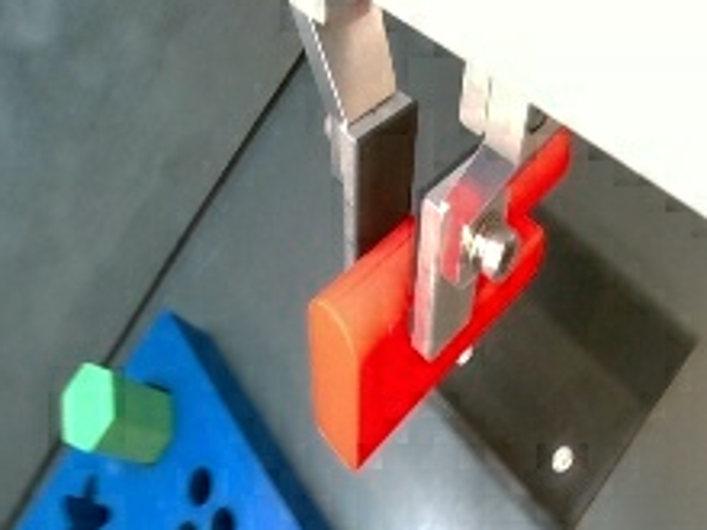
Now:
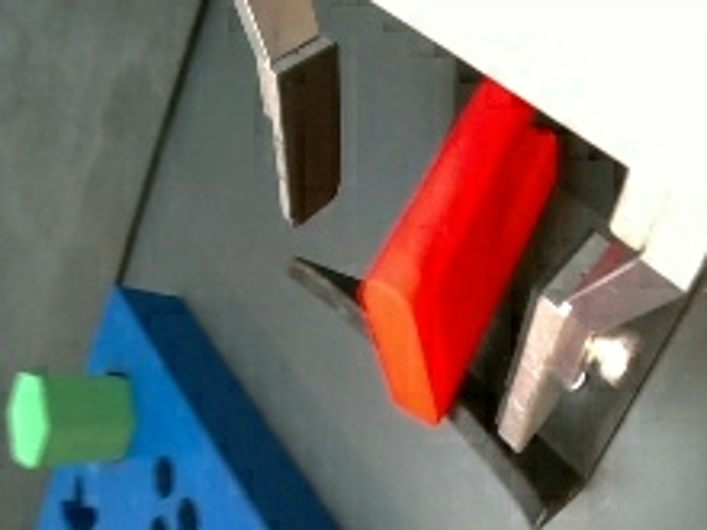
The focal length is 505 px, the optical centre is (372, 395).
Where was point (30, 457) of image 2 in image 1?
[87, 443]
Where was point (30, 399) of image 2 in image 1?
[91, 390]
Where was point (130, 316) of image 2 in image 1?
[180, 339]
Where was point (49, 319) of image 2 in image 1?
[67, 323]
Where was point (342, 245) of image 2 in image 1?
hidden
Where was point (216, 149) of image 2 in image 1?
[265, 220]
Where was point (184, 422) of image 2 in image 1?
[230, 441]
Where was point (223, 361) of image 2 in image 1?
[249, 399]
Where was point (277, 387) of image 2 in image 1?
[303, 430]
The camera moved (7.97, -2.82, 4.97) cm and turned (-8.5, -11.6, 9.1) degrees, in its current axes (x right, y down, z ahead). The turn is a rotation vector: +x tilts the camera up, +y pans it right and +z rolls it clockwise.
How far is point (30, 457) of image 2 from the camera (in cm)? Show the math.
Same point in image 1: (87, 443)
Lens distortion: small, but non-square pixels can throw off triangulation
Estimated depth ≈ 26.4 cm
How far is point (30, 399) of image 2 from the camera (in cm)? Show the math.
Same point in image 1: (91, 390)
Lens distortion: small
Corrected for the turn = (91, 390) rotated by (8.5, 11.6, -9.1) degrees = (208, 352)
Parallax in x = 208 − 30 = 178 px
Pixels from centre = 208 − 372 = -164 px
Depth = (focal length × move right − pixels from centre × move ahead) ÷ parallax = (505 × 7.97 − (-164) × 4.97) ÷ 178 = (4024.85 − (-815.08)) ÷ 178 = 4839.93 ÷ 178 = 27.2 cm
